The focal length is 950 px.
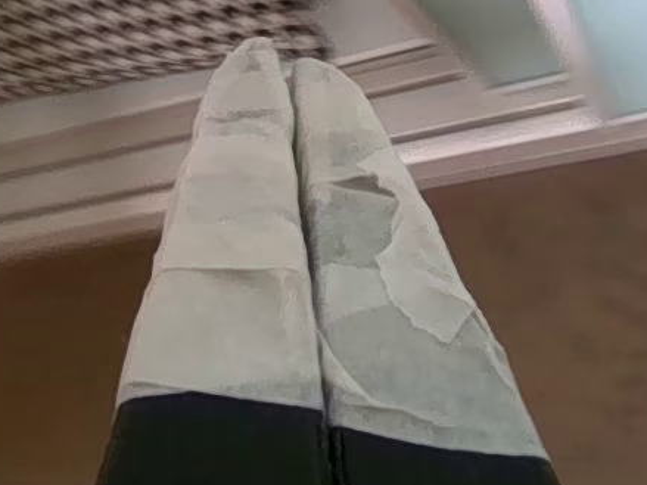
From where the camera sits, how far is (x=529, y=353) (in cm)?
81.5

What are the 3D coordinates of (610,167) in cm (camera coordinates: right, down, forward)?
(22.9, -6.3, 80.4)

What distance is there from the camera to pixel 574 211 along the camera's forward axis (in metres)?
0.811

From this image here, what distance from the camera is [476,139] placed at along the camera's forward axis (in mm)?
765

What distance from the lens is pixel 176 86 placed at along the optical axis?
845 millimetres

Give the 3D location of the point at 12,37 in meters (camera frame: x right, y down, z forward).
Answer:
(-0.263, -0.172, 0.765)

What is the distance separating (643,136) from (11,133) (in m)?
0.565

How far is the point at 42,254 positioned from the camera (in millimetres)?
959

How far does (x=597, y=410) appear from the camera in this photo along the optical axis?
0.799 meters

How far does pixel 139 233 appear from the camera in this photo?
0.927 meters

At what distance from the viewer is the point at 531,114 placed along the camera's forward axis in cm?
75.2

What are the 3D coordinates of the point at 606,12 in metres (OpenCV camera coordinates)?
(0.135, -0.111, 0.468)

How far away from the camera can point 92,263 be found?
943 mm
